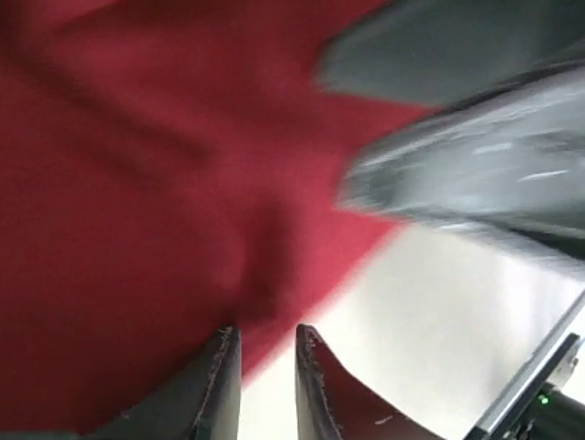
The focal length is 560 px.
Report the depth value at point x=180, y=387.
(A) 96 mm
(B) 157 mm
A
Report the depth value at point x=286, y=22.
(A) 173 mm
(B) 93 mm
A
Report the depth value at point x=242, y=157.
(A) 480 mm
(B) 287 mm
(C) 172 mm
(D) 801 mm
C
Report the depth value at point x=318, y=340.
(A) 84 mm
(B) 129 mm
B
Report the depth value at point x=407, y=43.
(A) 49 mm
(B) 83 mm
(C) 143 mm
C
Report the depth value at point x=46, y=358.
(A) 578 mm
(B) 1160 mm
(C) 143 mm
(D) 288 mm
C
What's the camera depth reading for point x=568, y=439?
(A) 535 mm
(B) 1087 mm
A
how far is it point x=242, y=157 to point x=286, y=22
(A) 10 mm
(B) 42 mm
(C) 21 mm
B
